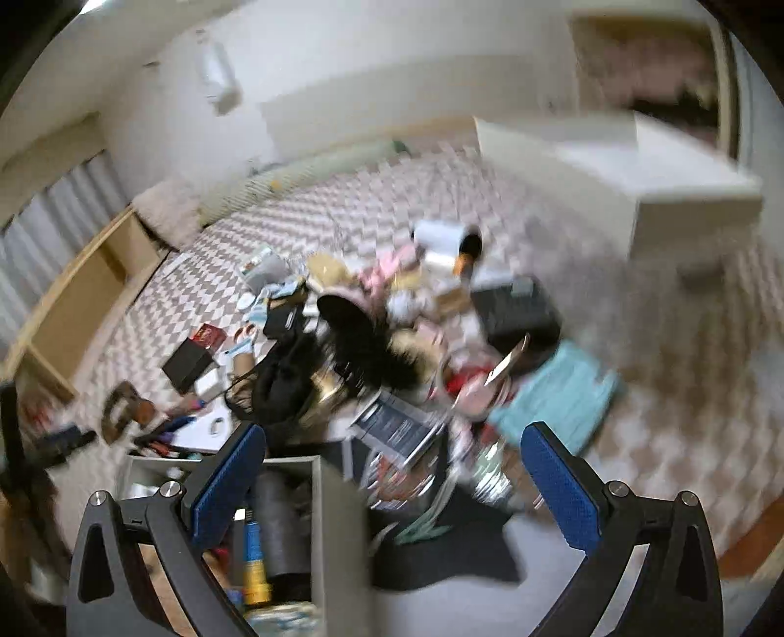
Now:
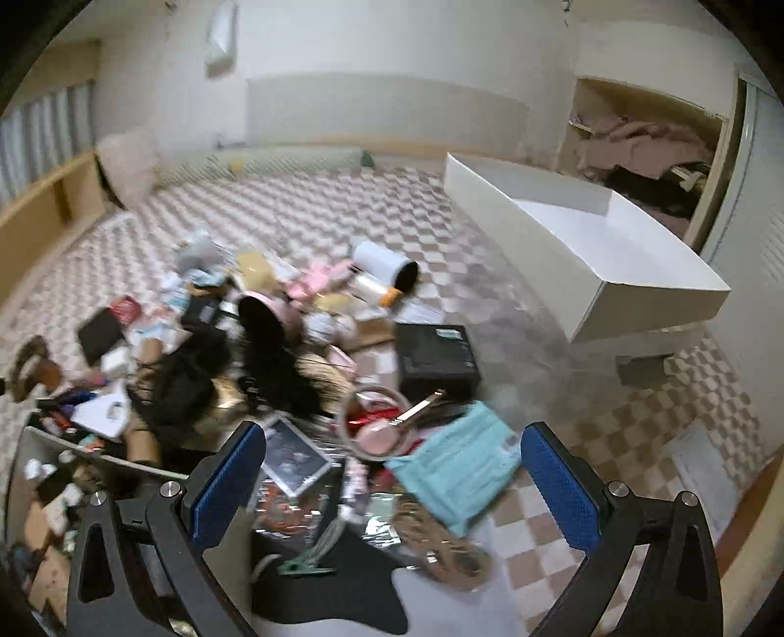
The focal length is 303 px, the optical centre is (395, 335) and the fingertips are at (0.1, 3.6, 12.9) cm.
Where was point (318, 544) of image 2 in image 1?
[431, 507]
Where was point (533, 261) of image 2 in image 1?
[580, 200]
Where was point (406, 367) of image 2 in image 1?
[489, 327]
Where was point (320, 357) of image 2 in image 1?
[409, 334]
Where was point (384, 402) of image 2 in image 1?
[475, 363]
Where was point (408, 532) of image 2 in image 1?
[516, 482]
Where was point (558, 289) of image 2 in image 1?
[609, 221]
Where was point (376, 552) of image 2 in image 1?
[485, 508]
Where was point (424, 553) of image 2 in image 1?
[531, 501]
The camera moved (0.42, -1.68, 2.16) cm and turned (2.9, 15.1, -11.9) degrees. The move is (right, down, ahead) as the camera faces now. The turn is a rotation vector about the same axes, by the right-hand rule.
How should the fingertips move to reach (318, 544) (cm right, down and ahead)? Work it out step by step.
In image 1: (431, 507)
Lens distortion: too large to triangulate
Depth by eye ≈ 23.4 cm
Right of the camera ≈ -7.4 cm
Down from the camera ≈ 20.1 cm
From the fingertips = (right, down, depth) - fingertips = (-7.4, 20.1, 23.4) - (0.1, 3.6, 12.9) = (-7.5, 16.5, 10.5) cm
Would closing now pinch that exact spot? no
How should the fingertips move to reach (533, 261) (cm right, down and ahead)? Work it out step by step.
In image 1: (580, 200)
Lens distortion: too large to triangulate
Depth by eye ≈ 19.4 cm
Right of the camera ≈ 9.8 cm
Down from the camera ≈ -5.2 cm
From the fingertips = (right, down, depth) - fingertips = (9.8, -5.2, 19.4) - (0.1, 3.6, 12.9) = (9.7, -8.8, 6.5) cm
Would closing now pinch that exact spot? no
